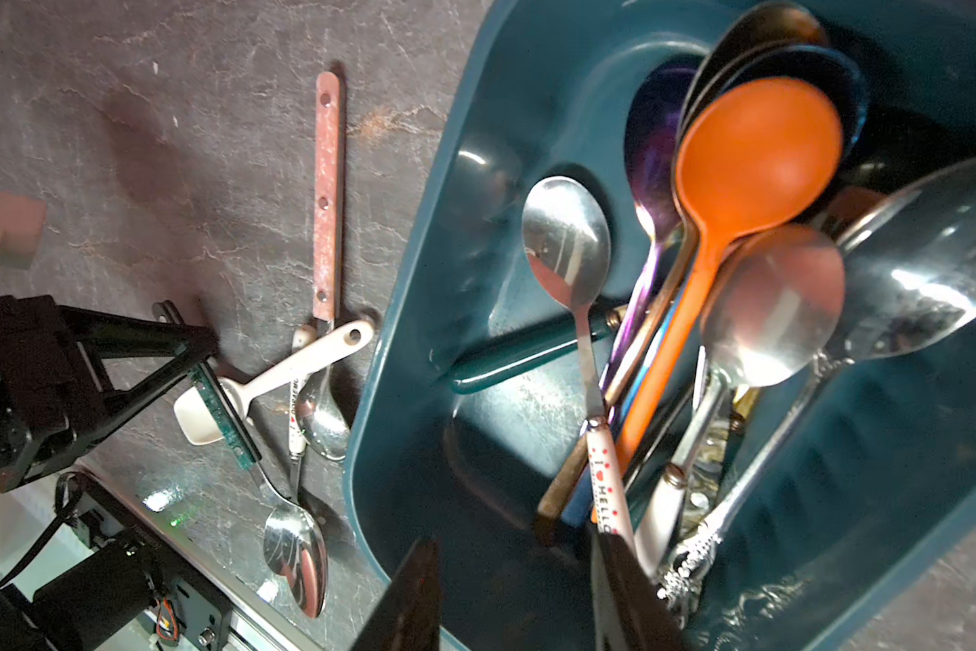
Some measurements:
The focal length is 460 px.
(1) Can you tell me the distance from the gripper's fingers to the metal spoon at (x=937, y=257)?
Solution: About 12.7 centimetres.
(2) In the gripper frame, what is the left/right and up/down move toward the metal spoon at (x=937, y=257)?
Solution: Right: 10.8 centimetres and up: 4.5 centimetres.
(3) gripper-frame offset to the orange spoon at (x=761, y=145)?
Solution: Right: 6.6 centimetres, up: 6.8 centimetres and forward: 6.7 centimetres.
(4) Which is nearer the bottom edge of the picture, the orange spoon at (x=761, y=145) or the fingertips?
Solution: The fingertips.
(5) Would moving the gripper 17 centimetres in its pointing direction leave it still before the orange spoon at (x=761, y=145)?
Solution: No.
